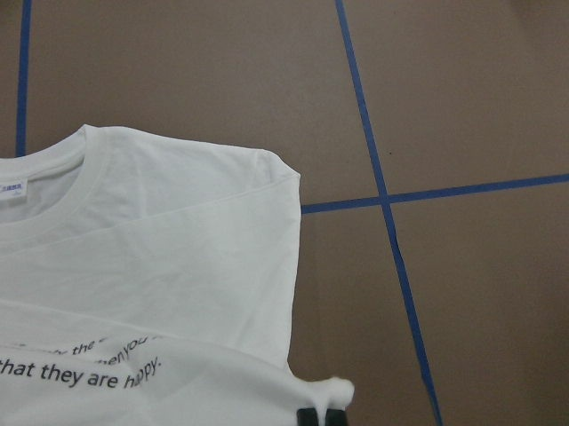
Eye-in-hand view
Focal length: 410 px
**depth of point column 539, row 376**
I'd say 16.7 in.

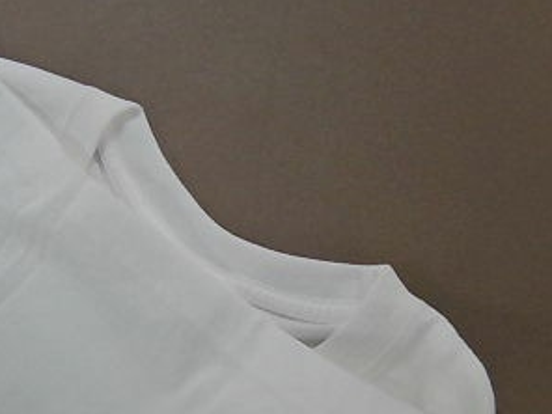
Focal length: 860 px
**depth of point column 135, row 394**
I'd say 14.4 in.

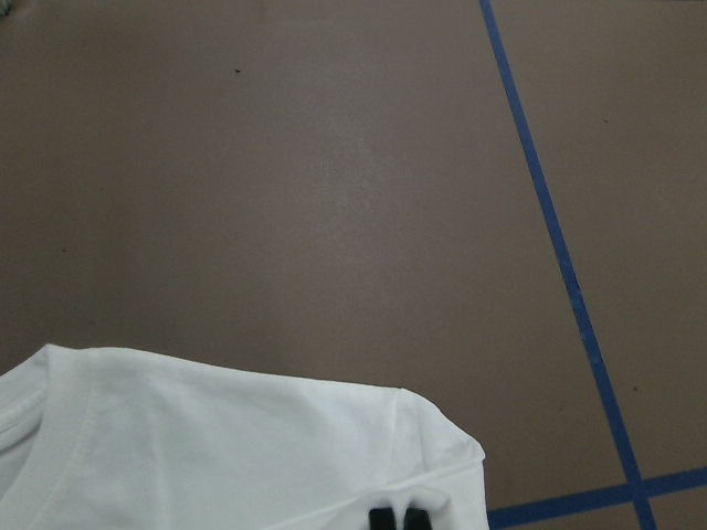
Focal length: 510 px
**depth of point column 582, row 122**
I'd say 16.2 in.

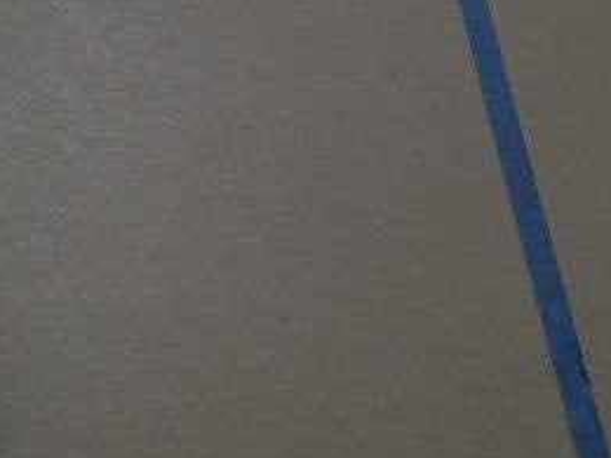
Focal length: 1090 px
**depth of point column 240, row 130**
I'd say 12.2 in.

